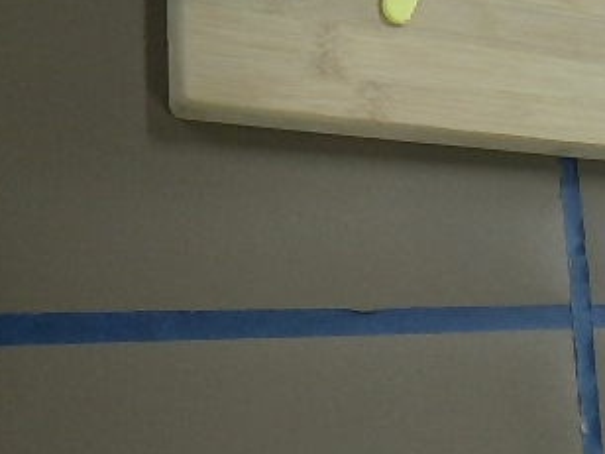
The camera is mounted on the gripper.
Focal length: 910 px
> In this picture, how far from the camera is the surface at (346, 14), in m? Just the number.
0.334
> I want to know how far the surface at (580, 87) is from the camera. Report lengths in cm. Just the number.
36.3
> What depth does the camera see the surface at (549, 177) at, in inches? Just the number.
14.6
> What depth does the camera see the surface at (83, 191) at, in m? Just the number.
0.306
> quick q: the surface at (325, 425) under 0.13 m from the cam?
No.
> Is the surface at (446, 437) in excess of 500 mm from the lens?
No.
